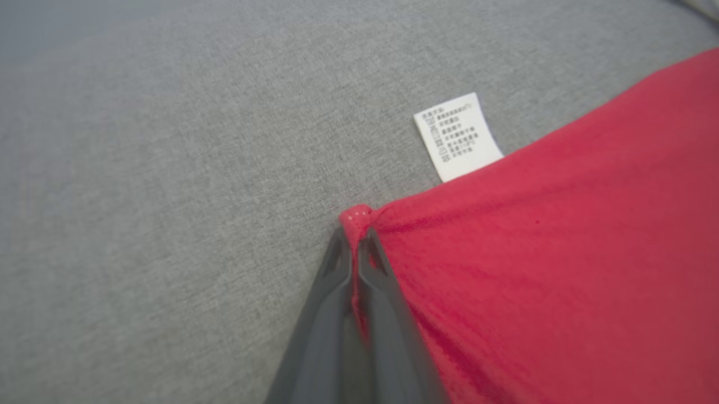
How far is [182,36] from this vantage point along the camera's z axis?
143 millimetres

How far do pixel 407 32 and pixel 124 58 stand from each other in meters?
0.144

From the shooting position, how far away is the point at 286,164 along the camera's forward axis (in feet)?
0.346

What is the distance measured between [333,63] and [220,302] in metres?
0.110

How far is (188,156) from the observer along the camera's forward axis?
107 mm

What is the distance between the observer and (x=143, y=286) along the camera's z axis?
0.282ft

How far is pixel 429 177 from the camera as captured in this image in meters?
0.104

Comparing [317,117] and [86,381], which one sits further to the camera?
[317,117]

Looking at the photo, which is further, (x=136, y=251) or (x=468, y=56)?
(x=468, y=56)

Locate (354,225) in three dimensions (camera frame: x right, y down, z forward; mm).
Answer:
(-1, 10, 95)

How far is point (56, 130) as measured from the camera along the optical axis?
0.115 metres

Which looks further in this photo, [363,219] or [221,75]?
[221,75]

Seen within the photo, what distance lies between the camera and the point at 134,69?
132mm

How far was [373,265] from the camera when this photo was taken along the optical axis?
8.4 cm

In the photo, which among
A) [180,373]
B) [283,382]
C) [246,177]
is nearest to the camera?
[283,382]

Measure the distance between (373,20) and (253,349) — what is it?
0.157 meters

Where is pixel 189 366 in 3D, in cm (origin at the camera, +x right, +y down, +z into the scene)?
(-4.7, 4.9, 7.7)

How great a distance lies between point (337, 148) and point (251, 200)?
0.123ft

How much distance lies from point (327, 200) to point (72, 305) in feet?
0.285

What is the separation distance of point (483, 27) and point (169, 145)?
0.523 feet

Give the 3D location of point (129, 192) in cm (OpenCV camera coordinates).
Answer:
(-8.4, -0.1, 10.1)

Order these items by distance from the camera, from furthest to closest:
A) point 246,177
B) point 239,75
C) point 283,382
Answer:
point 239,75 > point 246,177 > point 283,382

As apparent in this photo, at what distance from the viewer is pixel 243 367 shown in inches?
3.04
